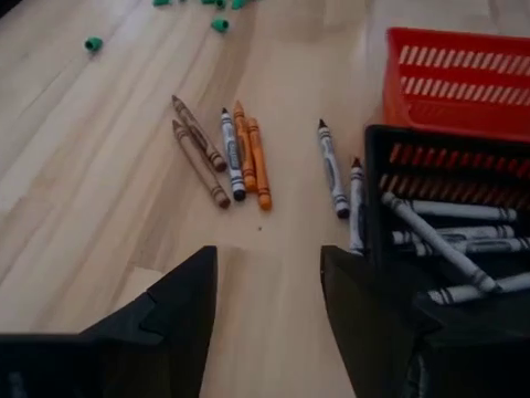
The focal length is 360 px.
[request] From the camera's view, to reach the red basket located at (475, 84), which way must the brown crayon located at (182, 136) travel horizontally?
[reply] right
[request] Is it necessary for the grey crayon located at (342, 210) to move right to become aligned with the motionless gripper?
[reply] No
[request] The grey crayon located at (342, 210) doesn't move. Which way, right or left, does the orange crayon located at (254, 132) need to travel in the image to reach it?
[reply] right
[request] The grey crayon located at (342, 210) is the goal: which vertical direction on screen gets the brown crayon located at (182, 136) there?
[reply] down
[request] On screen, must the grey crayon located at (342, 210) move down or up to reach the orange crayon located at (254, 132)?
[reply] up
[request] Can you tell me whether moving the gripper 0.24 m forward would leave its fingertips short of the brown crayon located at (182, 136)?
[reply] No
